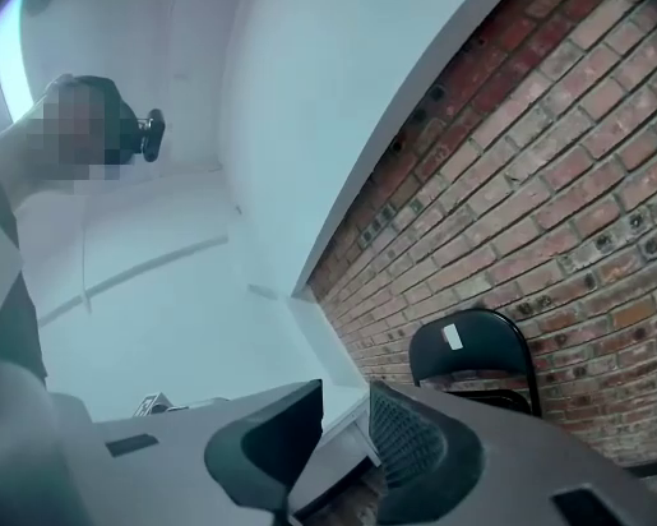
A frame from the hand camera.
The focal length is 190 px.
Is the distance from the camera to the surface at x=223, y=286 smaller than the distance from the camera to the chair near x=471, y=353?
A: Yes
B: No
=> B
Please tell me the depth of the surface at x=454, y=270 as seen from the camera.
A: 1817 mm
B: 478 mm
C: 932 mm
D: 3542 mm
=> B
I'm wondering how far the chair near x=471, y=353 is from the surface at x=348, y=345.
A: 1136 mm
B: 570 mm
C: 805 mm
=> C
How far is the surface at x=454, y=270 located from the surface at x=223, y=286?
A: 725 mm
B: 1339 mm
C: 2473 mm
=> B
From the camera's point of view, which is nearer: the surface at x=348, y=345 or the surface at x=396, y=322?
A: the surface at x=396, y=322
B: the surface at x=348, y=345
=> A
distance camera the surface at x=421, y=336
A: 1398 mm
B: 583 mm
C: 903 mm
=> B
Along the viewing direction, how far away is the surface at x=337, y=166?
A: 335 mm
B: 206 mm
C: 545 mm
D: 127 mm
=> C
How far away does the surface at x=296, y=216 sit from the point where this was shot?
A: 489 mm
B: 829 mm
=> B
